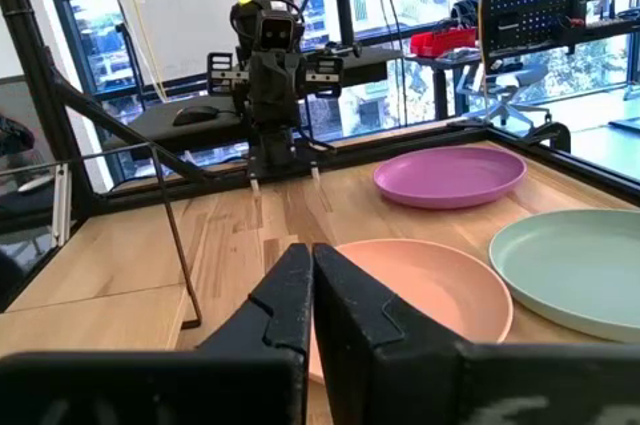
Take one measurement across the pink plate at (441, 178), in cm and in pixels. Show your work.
Real size ~ 18.7 cm
Edges: (376, 182), (524, 173)
Size in the image = sqrt((524 - 376)**2 + (182 - 173)**2) = 148 px
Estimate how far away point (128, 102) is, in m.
3.45
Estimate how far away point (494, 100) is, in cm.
336.0
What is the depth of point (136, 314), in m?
0.37
